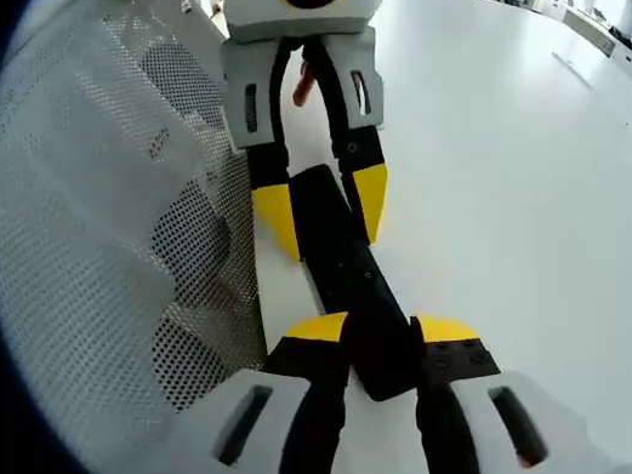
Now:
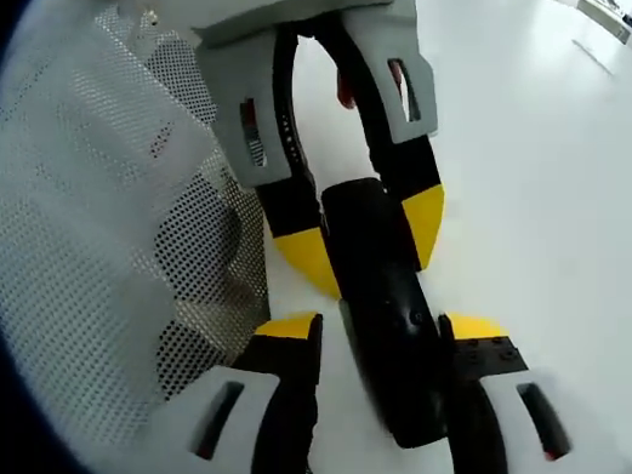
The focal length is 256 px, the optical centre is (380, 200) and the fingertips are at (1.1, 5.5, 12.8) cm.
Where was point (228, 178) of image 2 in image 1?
[217, 186]
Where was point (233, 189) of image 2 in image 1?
[222, 197]
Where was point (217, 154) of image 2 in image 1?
[208, 162]
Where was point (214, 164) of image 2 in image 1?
[205, 172]
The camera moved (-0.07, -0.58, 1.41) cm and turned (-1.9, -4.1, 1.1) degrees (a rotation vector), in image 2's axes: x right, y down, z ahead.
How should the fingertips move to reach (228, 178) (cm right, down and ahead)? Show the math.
Same point in image 1: (217, 186)
Lens distortion: too large to triangulate
Depth ≈ 15.9 cm
Right of the camera ≈ -10.8 cm
Down from the camera ≈ -1.6 cm
Offset = (right, down, depth) - fingertips = (-10.8, -1.6, 15.9) - (1.1, 5.5, 12.8) = (-11.9, -7.1, 3.1) cm
Is that point where the fingertips would close? no
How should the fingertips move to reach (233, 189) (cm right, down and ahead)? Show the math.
Same point in image 1: (222, 197)
Lens distortion: too large to triangulate
Depth ≈ 15.8 cm
Right of the camera ≈ -10.3 cm
Down from the camera ≈ -0.8 cm
Offset = (right, down, depth) - fingertips = (-10.3, -0.8, 15.8) - (1.1, 5.5, 12.8) = (-11.4, -6.3, 3.0) cm
Is that point where the fingertips would close? no
